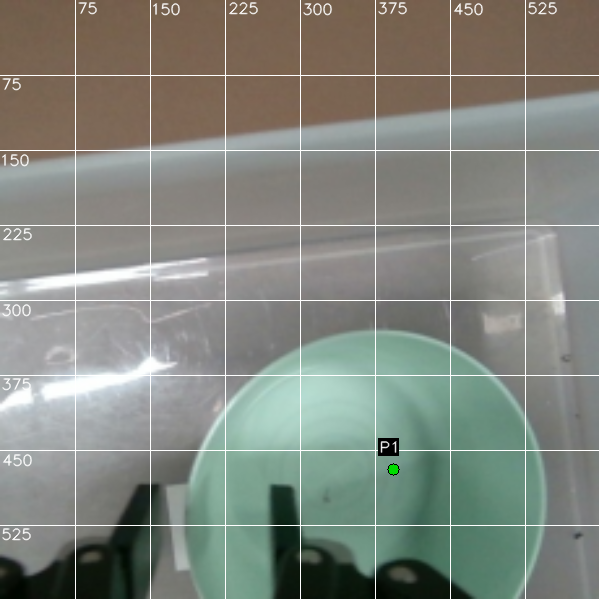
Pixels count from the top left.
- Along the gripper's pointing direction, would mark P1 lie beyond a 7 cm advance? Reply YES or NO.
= NO
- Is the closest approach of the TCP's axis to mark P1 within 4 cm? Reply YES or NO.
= NO
